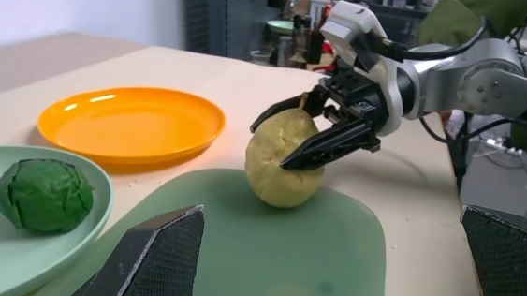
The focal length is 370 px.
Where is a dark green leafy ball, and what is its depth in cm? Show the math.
Pixel: (47, 196)
Edge pixels: (46, 159), (46, 232)
Span in pixels = 232 − 159 = 73 px
Real span ≈ 5.4 cm
Distance from the camera = focal length × real span / span in pixels = 370 × 5.4 / 73 = 27.4 cm
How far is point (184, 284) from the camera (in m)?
0.085
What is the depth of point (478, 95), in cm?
32.2
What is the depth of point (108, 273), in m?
0.065
